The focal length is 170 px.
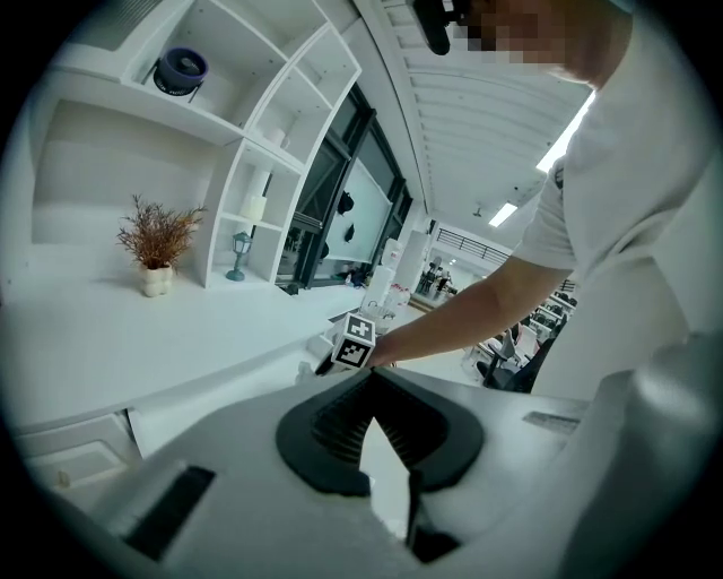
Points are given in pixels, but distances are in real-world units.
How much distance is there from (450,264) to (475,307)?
5359 millimetres

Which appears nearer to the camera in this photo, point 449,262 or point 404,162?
point 404,162

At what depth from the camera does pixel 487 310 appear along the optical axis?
0.861 ft

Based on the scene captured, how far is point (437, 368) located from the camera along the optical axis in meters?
1.92

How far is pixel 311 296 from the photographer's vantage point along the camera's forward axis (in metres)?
1.77

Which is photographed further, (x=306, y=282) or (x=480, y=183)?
(x=480, y=183)

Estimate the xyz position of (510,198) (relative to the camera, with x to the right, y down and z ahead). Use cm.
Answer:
(260.2, -159.0, 229.0)

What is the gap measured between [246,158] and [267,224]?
310 millimetres

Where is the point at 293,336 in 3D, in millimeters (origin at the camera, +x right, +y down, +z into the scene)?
(-207, 143, 464)

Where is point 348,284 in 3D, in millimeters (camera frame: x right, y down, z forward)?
(-249, -46, 2672)

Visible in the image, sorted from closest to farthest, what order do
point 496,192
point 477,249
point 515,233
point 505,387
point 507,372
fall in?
point 505,387
point 507,372
point 496,192
point 515,233
point 477,249

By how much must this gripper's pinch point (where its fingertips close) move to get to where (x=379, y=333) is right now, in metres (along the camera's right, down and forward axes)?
(0.163, 0.480, 1.832)

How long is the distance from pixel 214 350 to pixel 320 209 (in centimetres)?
168.9

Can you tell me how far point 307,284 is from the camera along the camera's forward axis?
1851 mm

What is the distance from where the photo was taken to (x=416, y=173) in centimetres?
269.8

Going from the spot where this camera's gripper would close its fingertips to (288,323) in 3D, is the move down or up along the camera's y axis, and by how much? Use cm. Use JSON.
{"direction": "down", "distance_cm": 6.4}

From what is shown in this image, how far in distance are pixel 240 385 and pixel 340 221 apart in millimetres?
2010

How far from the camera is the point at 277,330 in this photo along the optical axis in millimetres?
454

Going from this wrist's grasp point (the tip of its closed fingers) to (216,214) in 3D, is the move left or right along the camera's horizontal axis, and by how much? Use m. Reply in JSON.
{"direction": "left", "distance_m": 0.468}

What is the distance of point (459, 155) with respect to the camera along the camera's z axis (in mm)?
2000

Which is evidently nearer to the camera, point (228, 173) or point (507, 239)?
point (228, 173)

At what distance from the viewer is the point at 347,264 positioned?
9.297 ft

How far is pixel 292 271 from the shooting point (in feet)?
6.12

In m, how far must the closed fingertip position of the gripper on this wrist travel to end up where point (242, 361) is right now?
0.35

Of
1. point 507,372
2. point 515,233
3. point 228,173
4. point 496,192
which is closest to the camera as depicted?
point 228,173

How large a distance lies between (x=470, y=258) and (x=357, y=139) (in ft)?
15.38

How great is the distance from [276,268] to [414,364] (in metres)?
1.81
